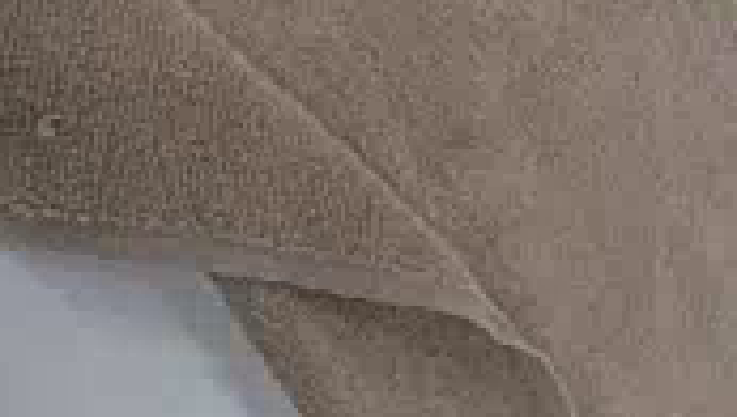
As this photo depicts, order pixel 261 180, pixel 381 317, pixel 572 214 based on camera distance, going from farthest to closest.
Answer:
1. pixel 572 214
2. pixel 381 317
3. pixel 261 180

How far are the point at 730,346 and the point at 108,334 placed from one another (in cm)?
25.6

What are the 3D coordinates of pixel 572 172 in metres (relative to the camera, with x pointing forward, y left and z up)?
(0.322, -0.067, 0.012)

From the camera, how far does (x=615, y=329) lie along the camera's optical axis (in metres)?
0.339

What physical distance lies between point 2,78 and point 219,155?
0.058 meters

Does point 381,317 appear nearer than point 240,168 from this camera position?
No

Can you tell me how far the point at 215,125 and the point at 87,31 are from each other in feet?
0.131

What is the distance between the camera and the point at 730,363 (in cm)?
38.1

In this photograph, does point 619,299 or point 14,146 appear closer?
point 14,146

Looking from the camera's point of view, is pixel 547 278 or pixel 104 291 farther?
pixel 547 278

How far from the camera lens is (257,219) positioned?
243 mm

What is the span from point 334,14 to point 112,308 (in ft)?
0.343

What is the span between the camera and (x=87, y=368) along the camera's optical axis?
22.7 cm

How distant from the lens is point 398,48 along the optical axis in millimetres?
278

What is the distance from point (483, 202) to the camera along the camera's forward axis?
29.9 centimetres

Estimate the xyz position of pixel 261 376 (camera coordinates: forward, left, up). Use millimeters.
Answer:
(258, 30, -47)

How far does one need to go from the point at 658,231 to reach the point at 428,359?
0.366 feet

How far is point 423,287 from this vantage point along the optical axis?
272 mm

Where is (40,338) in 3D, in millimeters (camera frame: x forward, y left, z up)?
(220, 81, -32)

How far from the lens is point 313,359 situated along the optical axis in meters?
0.264

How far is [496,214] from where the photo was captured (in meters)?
0.303

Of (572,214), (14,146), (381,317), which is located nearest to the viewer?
(14,146)

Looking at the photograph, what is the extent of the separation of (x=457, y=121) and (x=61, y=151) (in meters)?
0.127
